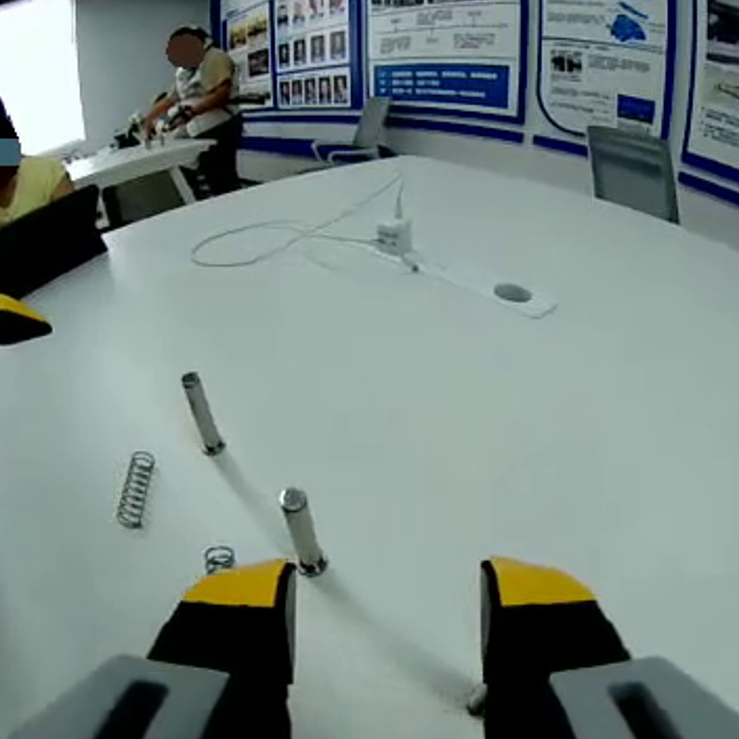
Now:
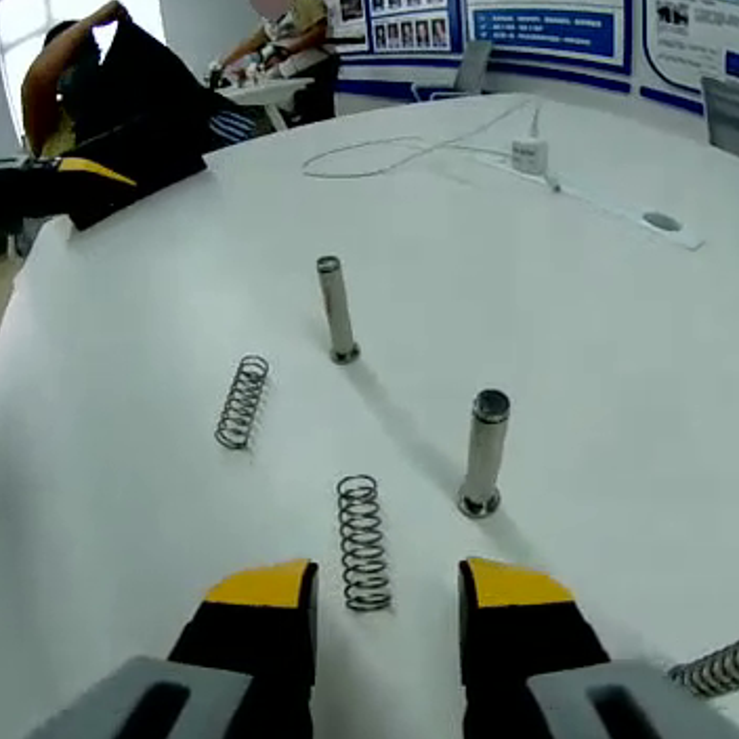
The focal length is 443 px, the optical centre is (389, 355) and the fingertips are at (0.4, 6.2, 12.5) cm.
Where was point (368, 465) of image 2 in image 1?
[233, 536]
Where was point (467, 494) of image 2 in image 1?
[300, 558]
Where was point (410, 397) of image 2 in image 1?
[264, 480]
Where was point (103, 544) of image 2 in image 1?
[43, 605]
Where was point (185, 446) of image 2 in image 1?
[94, 526]
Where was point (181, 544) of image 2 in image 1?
[103, 604]
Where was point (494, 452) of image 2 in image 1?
[305, 530]
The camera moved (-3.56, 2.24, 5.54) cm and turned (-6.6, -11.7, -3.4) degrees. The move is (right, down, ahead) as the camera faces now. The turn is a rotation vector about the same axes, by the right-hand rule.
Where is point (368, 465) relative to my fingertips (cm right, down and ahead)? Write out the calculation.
In image 1: (233, 536)
Lens distortion: too large to triangulate
Estimated depth ≈ 18.4 cm
Right of the camera = (x - centre x) × depth / focal length = (368 - 389) × 18.4 / 443 = -0.9 cm
Down from the camera = (y - centre y) × depth / focal length = (465 - 355) × 18.4 / 443 = 4.6 cm
From the fingertips = (right, down, depth) - fingertips = (-0.9, 4.6, 18.4) - (0.4, 6.2, 12.5) = (-1.3, -1.6, 5.9) cm
Is that point where the fingertips would close? no
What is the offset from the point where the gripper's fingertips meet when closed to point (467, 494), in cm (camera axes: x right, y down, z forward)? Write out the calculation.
In image 1: (300, 558)
Lens distortion: too large to triangulate
Estimated depth ≈ 15.9 cm
Right of the camera ≈ 2.9 cm
Down from the camera ≈ 5.2 cm
From the fingertips = (right, down, depth) - fingertips = (2.9, 5.2, 15.9) - (0.4, 6.2, 12.5) = (2.5, -1.0, 3.4) cm
Is that point where the fingertips would close? no
